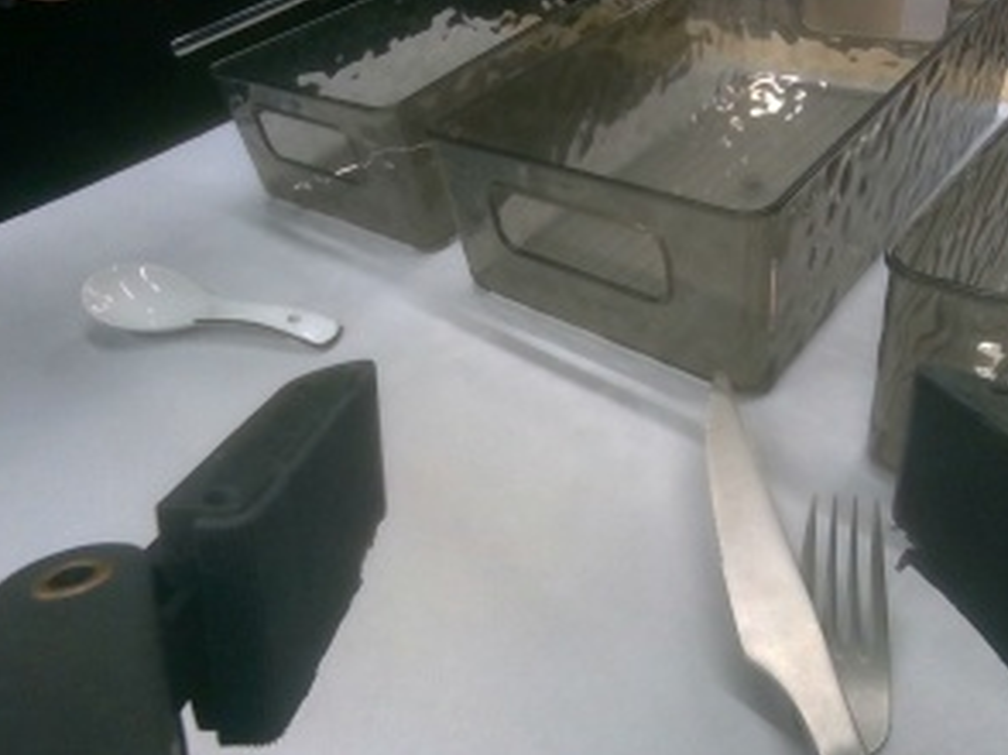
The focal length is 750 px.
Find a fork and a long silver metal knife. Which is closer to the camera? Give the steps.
Fork: at (841, 574), depth ≈ 21.1 cm
Long silver metal knife: at (776, 622), depth ≈ 18.9 cm
Compare the depths: 18.9 < 21.1
Closer to the camera: long silver metal knife
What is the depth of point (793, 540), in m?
0.222
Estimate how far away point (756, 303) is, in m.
0.238
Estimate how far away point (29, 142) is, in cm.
52.9
